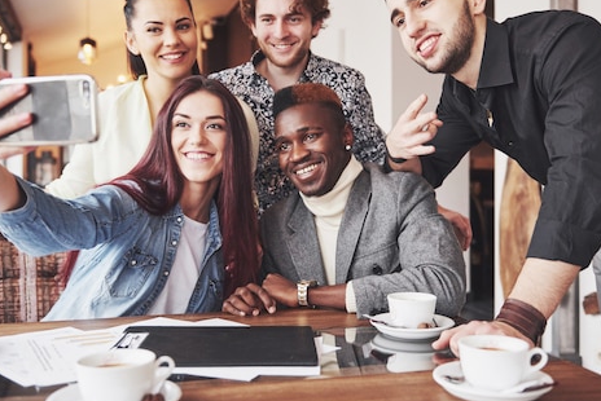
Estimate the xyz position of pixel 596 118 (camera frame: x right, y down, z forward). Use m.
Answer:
(0.60, -0.17, 1.34)

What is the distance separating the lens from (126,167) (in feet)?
6.98

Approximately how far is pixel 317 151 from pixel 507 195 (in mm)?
1956

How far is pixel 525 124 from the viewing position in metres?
1.66

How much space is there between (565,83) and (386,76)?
3.64 metres

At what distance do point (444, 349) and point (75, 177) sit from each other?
1.37 m

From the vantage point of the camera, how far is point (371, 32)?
5360 mm

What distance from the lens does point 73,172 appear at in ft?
7.00

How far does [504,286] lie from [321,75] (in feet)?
6.10

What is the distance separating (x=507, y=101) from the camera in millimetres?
1686

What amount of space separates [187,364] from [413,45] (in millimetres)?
1047

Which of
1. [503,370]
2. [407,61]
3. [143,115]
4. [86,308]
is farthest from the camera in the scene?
[407,61]

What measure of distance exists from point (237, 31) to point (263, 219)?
814 cm

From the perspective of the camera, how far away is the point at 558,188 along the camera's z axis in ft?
4.32

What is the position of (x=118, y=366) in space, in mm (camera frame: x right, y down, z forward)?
(-237, 217, 890)

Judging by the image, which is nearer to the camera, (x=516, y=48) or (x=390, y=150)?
(x=516, y=48)

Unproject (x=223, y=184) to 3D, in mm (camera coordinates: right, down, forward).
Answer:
(-207, -44, 1804)

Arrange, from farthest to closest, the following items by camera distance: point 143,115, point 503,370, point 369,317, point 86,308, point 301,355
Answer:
point 143,115
point 86,308
point 369,317
point 301,355
point 503,370

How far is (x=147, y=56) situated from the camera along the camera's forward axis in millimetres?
2193

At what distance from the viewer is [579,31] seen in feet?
4.83

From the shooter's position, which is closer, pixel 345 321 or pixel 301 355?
pixel 301 355

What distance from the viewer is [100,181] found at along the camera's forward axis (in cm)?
213

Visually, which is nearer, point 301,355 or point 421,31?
point 301,355
